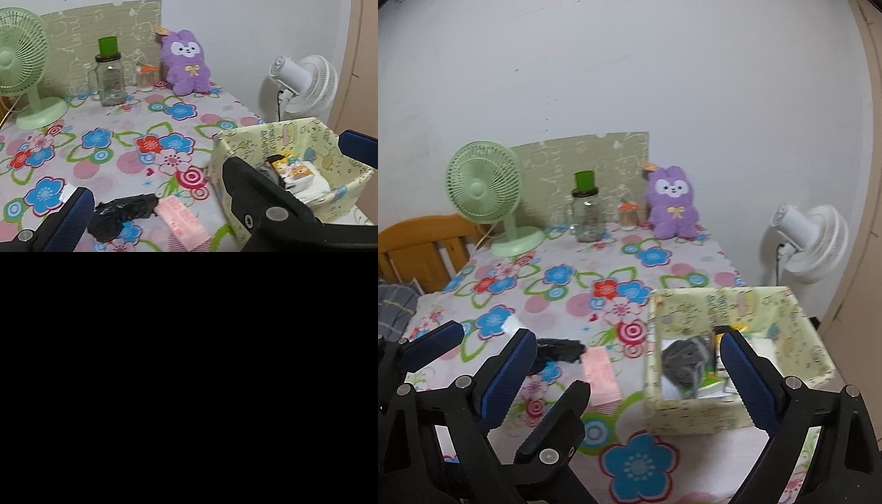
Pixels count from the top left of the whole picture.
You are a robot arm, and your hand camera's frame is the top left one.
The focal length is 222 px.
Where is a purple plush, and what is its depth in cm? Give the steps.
Pixel: (185, 70)
Edge pixels: (167, 68), (203, 57)
Apparent size = √((203 − 167)² + (68 − 57)²) = 38 px
Real size ≈ 11.5 cm
Depth = focal length × real size / apparent size = 222 × 11.5 / 38 = 67.2 cm
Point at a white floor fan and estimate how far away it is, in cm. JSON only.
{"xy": [306, 88], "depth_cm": 74.2}
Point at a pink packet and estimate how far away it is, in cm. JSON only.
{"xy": [184, 222], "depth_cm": 27.6}
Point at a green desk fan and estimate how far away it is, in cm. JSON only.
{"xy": [11, 63], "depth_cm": 35.9}
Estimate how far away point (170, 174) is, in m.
0.368
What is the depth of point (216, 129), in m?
0.487
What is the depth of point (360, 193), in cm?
23.1
